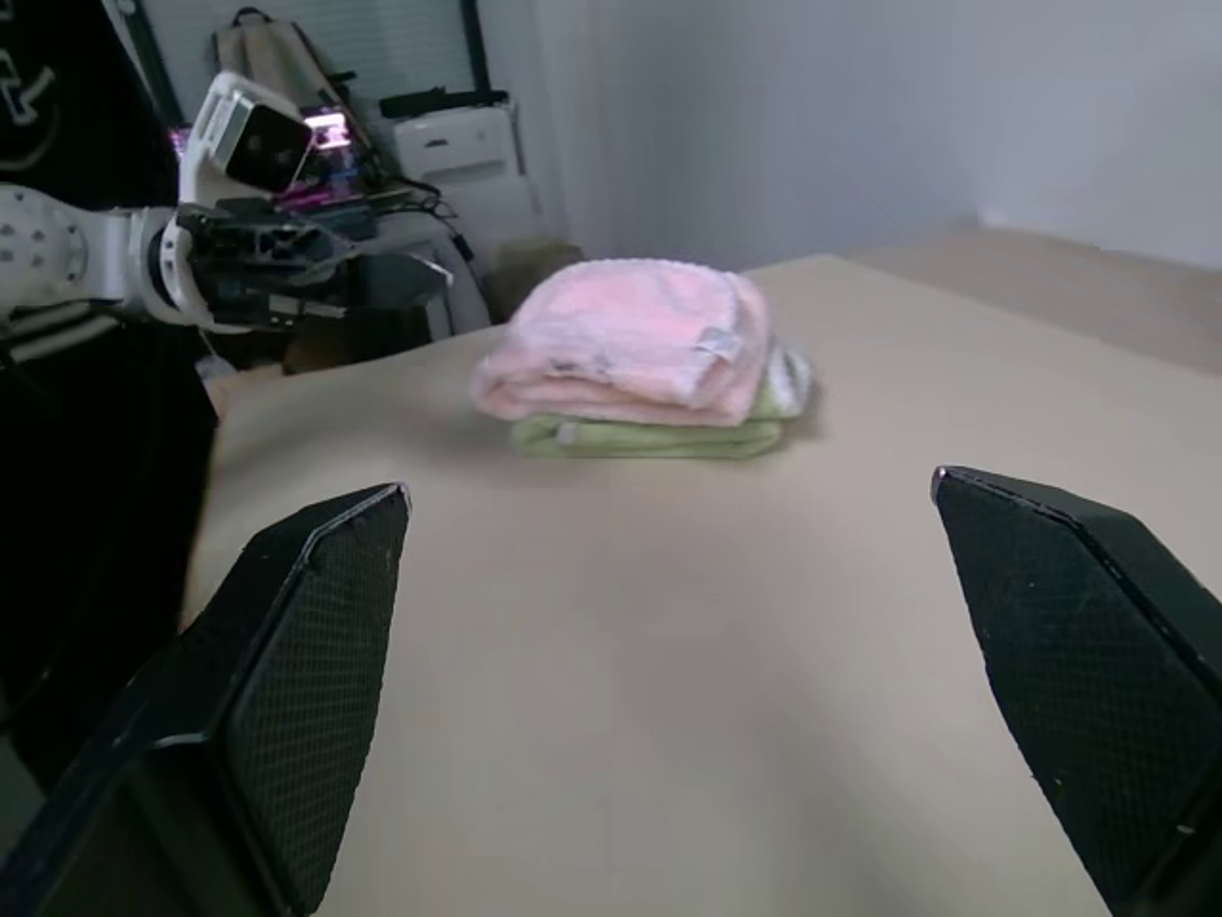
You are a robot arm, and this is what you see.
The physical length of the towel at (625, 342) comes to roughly 15.9 centimetres.
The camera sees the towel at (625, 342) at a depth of 43.6 centimetres.
